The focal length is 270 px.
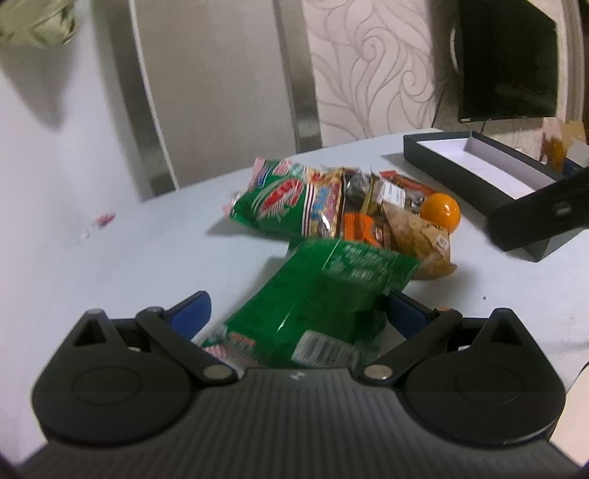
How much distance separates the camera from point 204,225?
1.110ft

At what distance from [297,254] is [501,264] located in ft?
0.637

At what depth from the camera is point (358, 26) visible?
522mm

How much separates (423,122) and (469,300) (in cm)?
69.0

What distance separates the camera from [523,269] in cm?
19.1

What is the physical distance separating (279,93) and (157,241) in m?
0.376

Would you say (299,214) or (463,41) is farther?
(463,41)

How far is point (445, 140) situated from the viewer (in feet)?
1.410

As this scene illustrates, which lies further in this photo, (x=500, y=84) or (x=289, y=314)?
(x=500, y=84)

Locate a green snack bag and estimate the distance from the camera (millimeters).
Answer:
(324,294), 141 millimeters

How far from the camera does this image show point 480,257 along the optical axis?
217 millimetres

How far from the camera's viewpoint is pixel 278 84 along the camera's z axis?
1.641 ft

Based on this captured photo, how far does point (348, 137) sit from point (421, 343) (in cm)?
66.0

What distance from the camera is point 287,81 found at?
0.500 meters

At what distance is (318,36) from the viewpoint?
0.511 metres

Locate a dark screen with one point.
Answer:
[507,62]

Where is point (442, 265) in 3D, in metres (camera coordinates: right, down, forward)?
(0.113, 0.029, 0.192)

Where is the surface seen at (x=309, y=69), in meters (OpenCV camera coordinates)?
(0.023, -0.321, 0.493)
